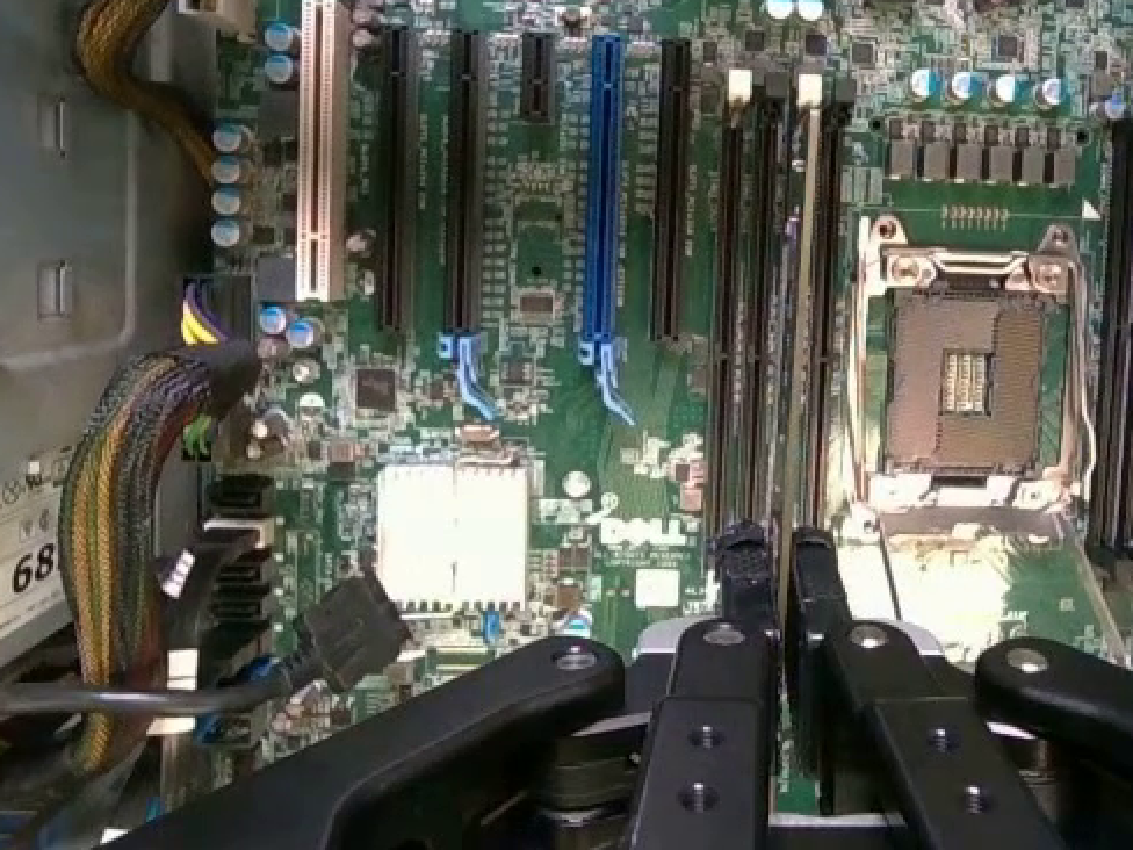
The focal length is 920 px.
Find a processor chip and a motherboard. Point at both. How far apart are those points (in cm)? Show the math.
Processor chip: pixel (969, 354), depth ≈ 28.8 cm
Motherboard: pixel (644, 226), depth ≈ 27.9 cm
Gap in the image plane ≈ 10.9 cm
Depth gap = 28.8 - 27.9 = 0.9 cm
Total distance = sqrt(gap in the image plane^2 + depth gap^2) = sqrt(10.9^2 + 0.9^2) = 10.9 cm
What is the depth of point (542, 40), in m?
0.264
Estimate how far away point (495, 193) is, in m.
0.276
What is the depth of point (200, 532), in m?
0.266
